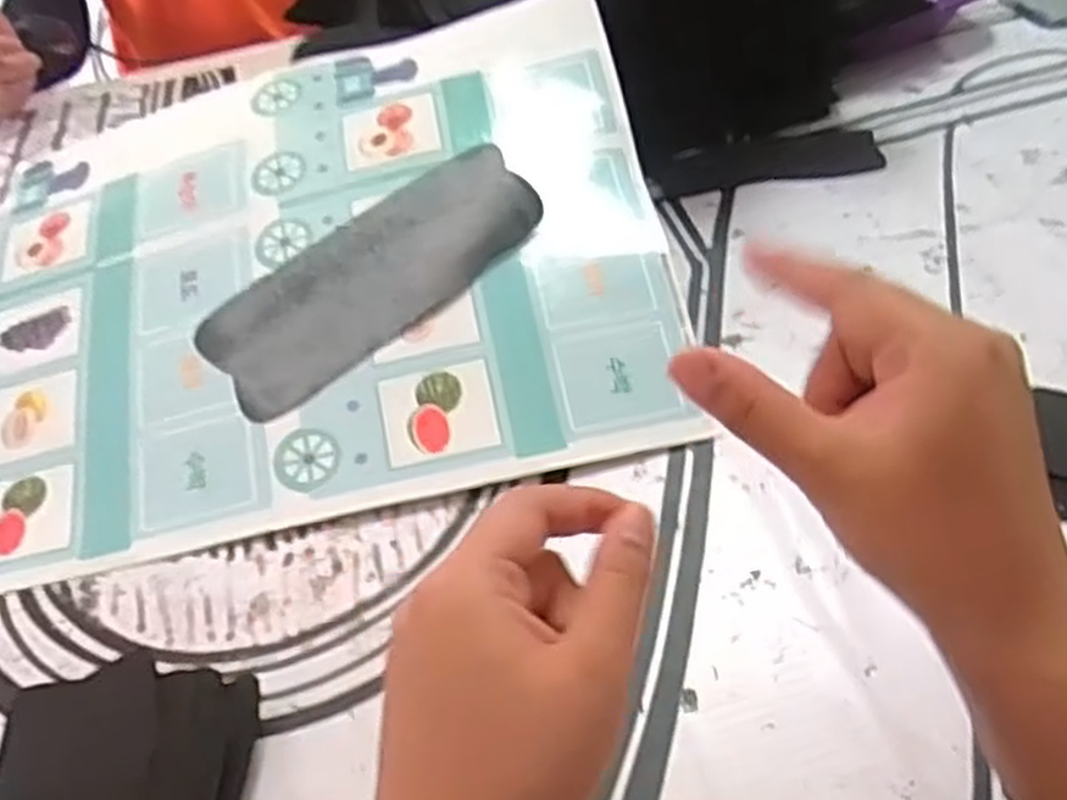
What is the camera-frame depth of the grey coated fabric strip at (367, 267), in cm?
59.4
